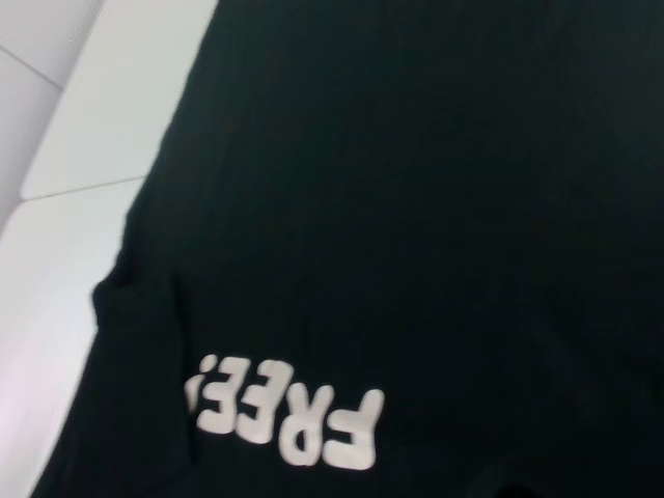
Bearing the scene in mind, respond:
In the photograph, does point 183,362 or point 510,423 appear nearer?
point 510,423

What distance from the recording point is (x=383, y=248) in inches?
15.98

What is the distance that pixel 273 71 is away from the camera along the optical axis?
1.907ft

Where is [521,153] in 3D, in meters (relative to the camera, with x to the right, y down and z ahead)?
(0.108, -0.058, 0.373)

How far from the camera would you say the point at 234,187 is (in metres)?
0.54

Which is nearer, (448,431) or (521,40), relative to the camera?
(448,431)

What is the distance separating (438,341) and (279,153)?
9.40 inches

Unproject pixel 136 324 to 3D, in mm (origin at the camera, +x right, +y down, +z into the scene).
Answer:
(-169, 62, 530)

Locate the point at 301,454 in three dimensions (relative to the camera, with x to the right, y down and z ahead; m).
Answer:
(-0.022, 0.121, 0.374)

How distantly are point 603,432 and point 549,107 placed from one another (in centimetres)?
19.1

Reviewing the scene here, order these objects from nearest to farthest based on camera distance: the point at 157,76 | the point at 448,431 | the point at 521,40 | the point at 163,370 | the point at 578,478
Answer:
1. the point at 578,478
2. the point at 448,431
3. the point at 521,40
4. the point at 163,370
5. the point at 157,76

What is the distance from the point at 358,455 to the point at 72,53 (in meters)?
0.81

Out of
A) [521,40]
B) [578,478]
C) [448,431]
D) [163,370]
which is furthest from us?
[163,370]

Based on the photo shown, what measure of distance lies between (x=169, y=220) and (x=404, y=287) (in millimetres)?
281

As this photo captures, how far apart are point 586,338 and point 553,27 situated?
209mm

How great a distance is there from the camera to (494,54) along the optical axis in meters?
0.42

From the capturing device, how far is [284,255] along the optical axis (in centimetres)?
46.2

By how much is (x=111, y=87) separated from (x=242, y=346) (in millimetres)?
494

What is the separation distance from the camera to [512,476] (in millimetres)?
297

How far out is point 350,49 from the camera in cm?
52.4

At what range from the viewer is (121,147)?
0.71 meters

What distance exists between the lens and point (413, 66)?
466 mm

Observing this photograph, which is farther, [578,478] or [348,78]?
[348,78]
